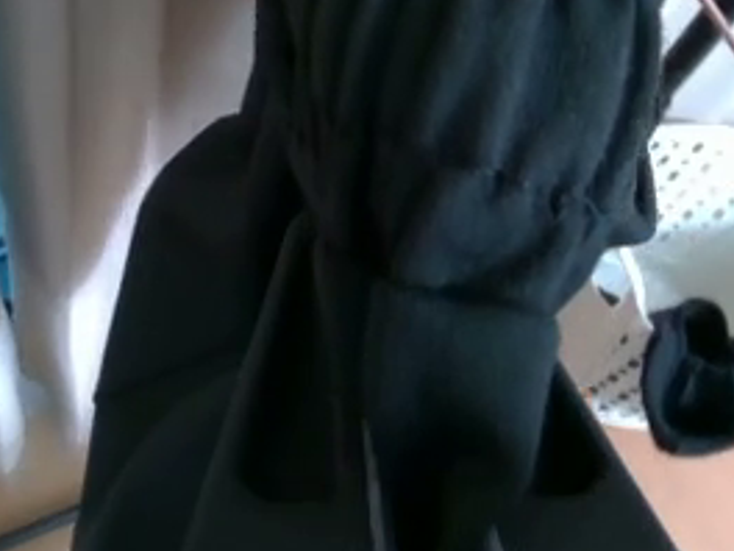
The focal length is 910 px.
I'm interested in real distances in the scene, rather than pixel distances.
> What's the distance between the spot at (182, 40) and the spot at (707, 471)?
44.8 inches
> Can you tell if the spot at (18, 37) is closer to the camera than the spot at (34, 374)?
yes
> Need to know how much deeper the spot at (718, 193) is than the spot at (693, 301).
10.2 inches
